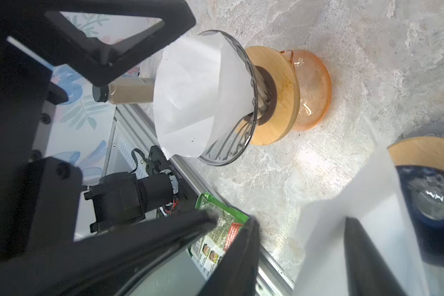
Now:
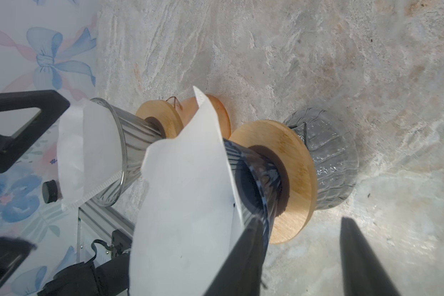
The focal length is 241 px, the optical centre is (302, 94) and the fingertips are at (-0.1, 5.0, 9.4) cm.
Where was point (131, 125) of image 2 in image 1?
[257, 79]
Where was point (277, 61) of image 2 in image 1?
[423, 46]
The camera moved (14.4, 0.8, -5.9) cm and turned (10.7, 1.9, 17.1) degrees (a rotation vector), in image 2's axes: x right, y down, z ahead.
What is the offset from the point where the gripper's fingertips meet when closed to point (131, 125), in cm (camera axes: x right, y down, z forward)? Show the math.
In image 1: (257, 79)
Lens distortion: small
Without the rotation = (257, 79) rotated by (-10.7, -1.9, -17.1) degrees = (253, 139)
Disparity in x = 253 - 131 = 122 px
Pixels from centre = 253 - 302 = -49 px
Depth = (focal length · move right - pixels from centre · move ahead) / disparity = (241 · 14.4 - (-49) · (-5.9)) / 122 = (3470.4 - 289.1) / 122 = 3181.3 / 122 = 26.1 cm
Right of the camera ≈ -18.4 cm
Down from the camera ≈ 3.1 cm
From the fingertips = (right, down, depth) - fingertips = (-18.4, 3.1, 26.1) - (-0.1, 5.0, 9.4) = (-18.3, -1.9, 16.7) cm
Between the fingers? no
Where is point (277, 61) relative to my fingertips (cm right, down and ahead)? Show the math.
In image 1: (423, 46)
Lens distortion: small
Without the rotation = (423, 46) rotated by (-10.7, -1.9, -17.1) degrees = (398, 61)
Disparity in x = 398 - 277 = 121 px
Pixels from centre = 398 - 302 = 96 px
Depth = (focal length · move right - pixels from centre · move ahead) / disparity = (241 · 14.4 - 96 · (-5.9)) / 121 = (3470.4 - (-566.4)) / 121 = 4036.8 / 121 = 33.4 cm
Right of the camera ≈ -3.3 cm
Down from the camera ≈ -4.2 cm
From the fingertips = (right, down, depth) - fingertips = (-3.3, -4.2, 33.4) - (-0.1, 5.0, 9.4) = (-3.2, -9.2, 24.0) cm
Between the fingers? no
